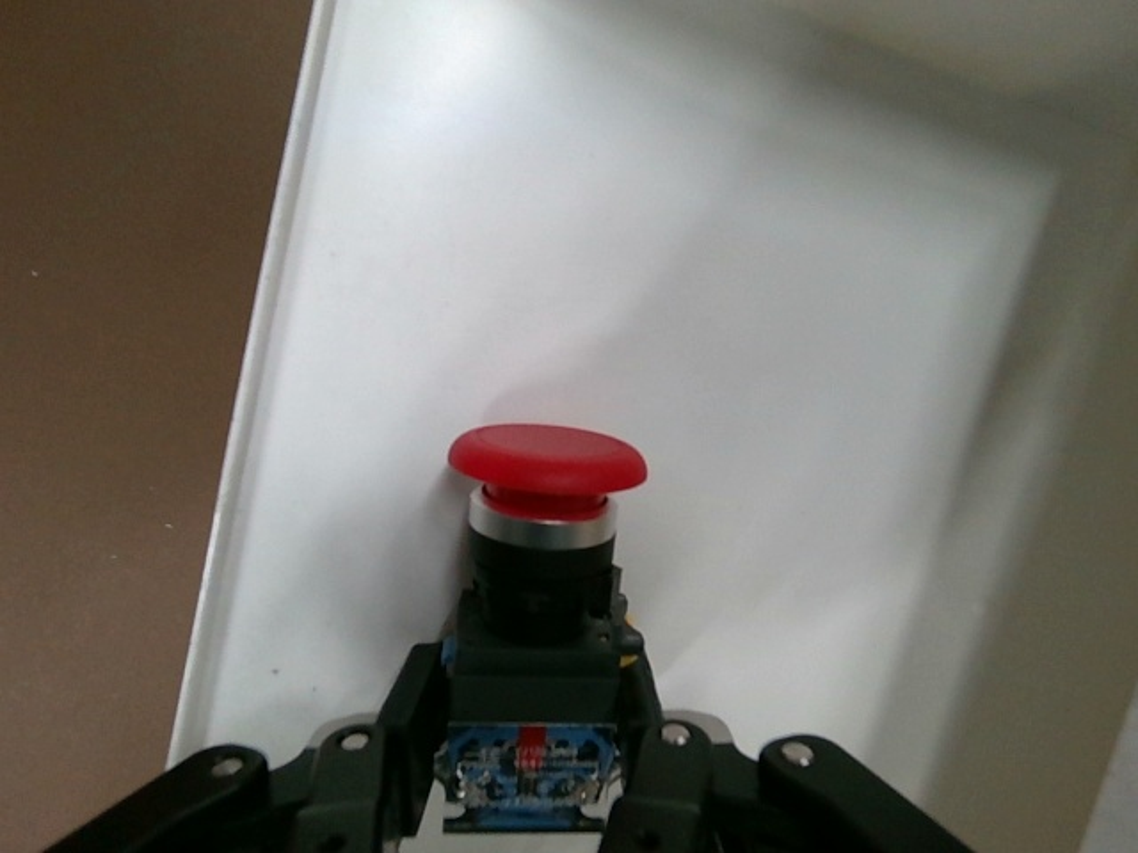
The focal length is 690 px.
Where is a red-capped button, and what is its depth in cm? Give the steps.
Pixel: (539, 470)
Endpoints: (450, 463), (645, 479)
Span in the image = √((645 − 450)² + (479 − 463)²) = 196 px
Actual span ≈ 3.7 cm
Distance = focal length × actual span / span in the image = 690 × 3.7 / 196 = 13.0 cm
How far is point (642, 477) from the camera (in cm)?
12.9
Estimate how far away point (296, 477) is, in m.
0.152
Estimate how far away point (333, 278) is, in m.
0.140
